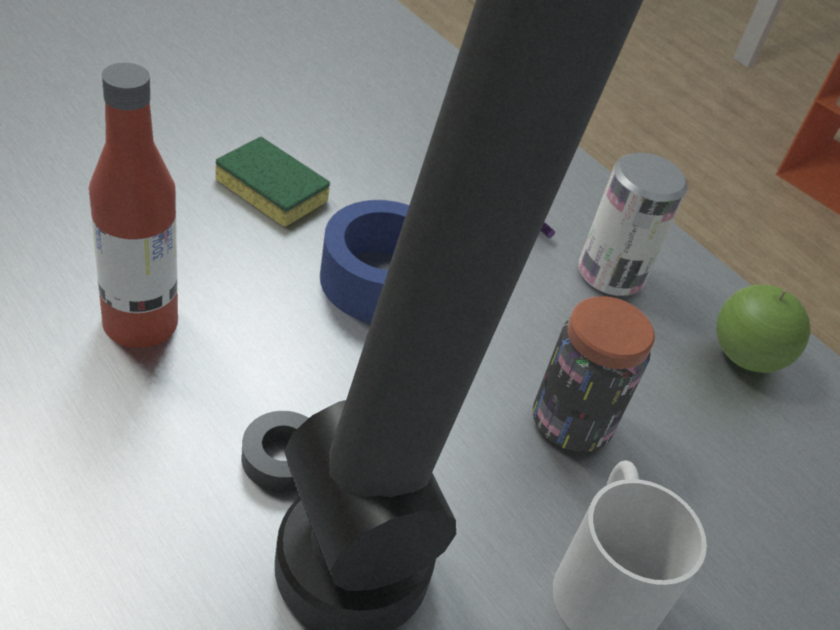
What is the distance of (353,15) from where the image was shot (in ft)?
3.94

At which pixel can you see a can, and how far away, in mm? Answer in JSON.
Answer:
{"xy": [632, 223], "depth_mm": 848}

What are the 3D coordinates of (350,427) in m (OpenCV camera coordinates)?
(-0.038, 0.063, 0.541)

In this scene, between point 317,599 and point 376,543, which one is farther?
point 317,599

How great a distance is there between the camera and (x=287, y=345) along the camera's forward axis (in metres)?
0.80

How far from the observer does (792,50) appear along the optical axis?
115.14 inches

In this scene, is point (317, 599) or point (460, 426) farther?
point (460, 426)

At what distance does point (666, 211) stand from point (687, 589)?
0.32 meters

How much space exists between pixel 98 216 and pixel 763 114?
230.7 cm

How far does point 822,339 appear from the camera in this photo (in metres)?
2.02

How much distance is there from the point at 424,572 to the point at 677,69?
7.779ft

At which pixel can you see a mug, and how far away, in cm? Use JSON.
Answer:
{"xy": [637, 544], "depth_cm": 69.0}

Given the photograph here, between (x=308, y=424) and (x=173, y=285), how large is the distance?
0.22 meters

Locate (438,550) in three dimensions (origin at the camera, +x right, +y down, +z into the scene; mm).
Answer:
(11, 145, 600)

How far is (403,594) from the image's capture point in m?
0.62

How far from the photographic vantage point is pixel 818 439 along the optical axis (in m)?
0.82

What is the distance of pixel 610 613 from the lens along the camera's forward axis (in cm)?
62.7

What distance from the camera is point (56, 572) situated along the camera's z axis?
0.63 meters
